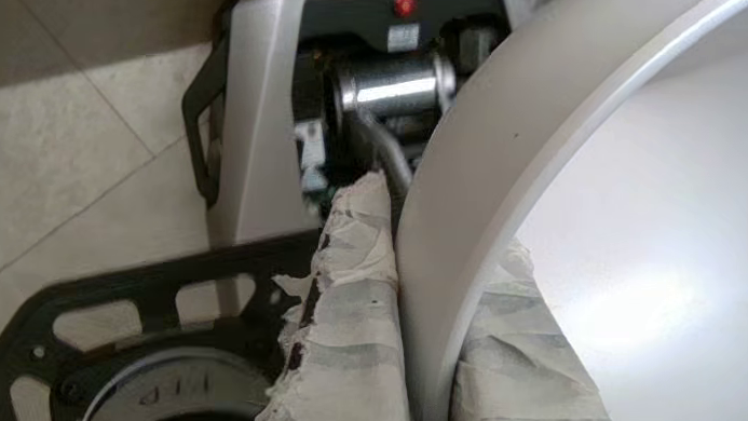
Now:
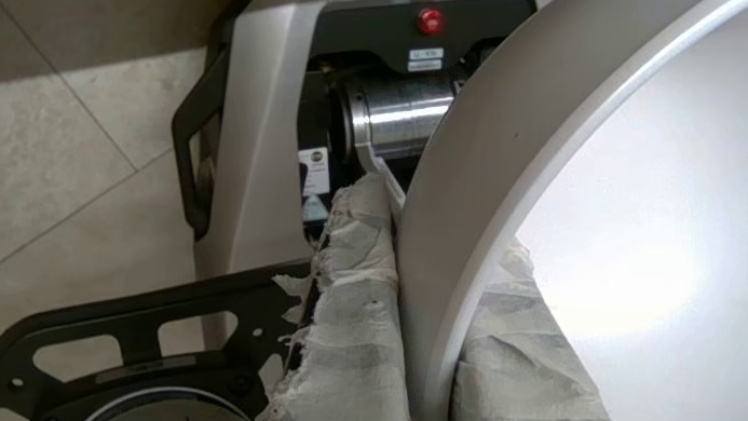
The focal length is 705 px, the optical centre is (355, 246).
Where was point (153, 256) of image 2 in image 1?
[170, 233]
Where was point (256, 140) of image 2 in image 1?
[255, 117]
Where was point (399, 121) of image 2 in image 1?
[385, 98]
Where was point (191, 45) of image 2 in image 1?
[198, 41]
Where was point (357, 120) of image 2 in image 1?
[347, 99]
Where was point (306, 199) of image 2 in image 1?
[303, 170]
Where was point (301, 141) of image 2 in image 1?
[296, 117]
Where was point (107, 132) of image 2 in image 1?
[126, 122]
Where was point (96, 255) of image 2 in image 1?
[120, 235]
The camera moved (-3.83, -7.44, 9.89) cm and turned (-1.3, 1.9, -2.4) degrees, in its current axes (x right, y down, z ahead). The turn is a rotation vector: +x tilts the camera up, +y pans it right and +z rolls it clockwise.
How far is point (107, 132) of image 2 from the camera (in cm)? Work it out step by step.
Match in image 1: (126, 122)
Lens distortion: small
Corrected for the turn = (126, 122) rotated by (1.3, -1.9, 2.4) degrees = (105, 94)
Shift in y = 94 − 132 = -38 px
Pixels from centre = 94 − 246 = -152 px
Depth = (focal length × move down − pixels from centre × move ahead) / shift = (705 × (-7.44) − (-152) × 9.89) / (-38) = (-5245.2 − (-1503.28)) / (-38) = -3741.92 / (-38) = 98.5 cm
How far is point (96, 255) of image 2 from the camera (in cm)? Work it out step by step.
Match in image 1: (120, 235)
Lens distortion: small
Corrected for the turn = (120, 235) rotated by (1.3, -1.9, 2.4) degrees = (95, 208)
Shift in y = 208 − 255 = -47 px
Pixels from centre = 208 − 246 = -38 px
Depth = (focal length × move down − pixels from centre × move ahead) / shift = (705 × (-7.44) − (-38) × 9.89) / (-47) = (-5245.2 − (-375.82)) / (-47) = -4869.38 / (-47) = 103.6 cm
